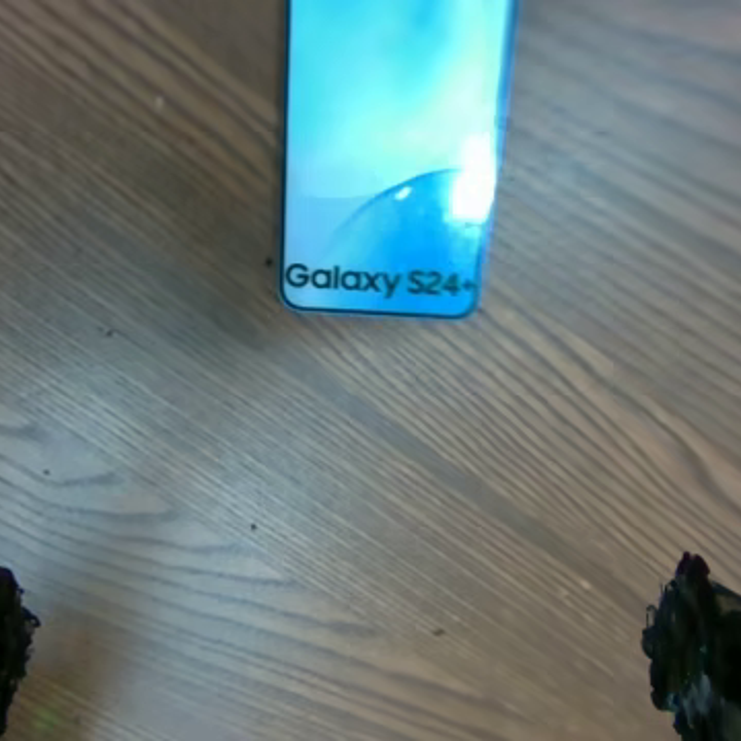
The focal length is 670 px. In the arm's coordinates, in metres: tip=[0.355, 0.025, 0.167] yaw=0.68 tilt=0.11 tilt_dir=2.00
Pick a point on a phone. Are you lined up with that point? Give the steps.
Phone: pixel (398, 62)
Where the gripper would land: (338, 309)
Gap right in the image ~ 0.019 m
Gap up in the image ~ 0.086 m
Image right, in the arm's axes = (cos(yaw), sin(yaw)) = (cos(0.68), sin(0.68)) = (0.778, 0.629)
Image up, in the arm's axes = (-sin(yaw), cos(yaw)) = (-0.629, 0.778)
Move = gap right * image right + gap up * image up = 0.019 * (0.778, 0.629) + 0.086 * (-0.629, 0.778) = (-0.039, 0.079) m
Goal = tip + move = (0.355, 0.025) + (-0.039, 0.079) = (0.316, 0.104) m
Distance to move = sqrt((-0.039)**2 + 0.079**2) = 0.088 m
Lined up (within 0.02 m)? 0.088 >= 0.02, so no
